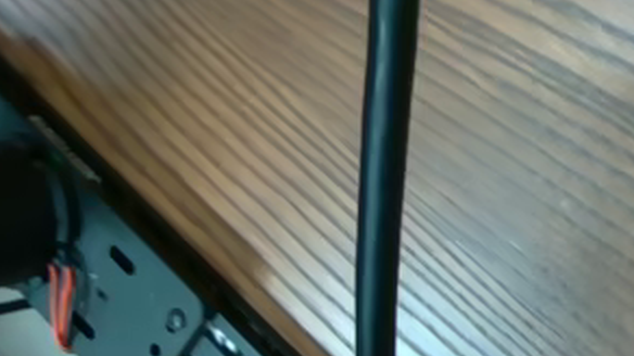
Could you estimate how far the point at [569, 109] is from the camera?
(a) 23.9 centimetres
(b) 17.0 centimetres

(a) 23.9 centimetres

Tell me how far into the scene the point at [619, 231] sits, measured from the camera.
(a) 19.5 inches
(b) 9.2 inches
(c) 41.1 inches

(b) 9.2 inches

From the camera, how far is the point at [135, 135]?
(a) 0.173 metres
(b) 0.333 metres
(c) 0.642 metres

(b) 0.333 metres

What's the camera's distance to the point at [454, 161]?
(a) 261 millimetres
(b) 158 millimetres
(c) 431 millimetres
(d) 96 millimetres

(a) 261 millimetres

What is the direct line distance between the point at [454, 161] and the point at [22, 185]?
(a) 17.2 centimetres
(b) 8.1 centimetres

(a) 17.2 centimetres

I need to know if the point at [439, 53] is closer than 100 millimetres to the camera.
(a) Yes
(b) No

(b) No

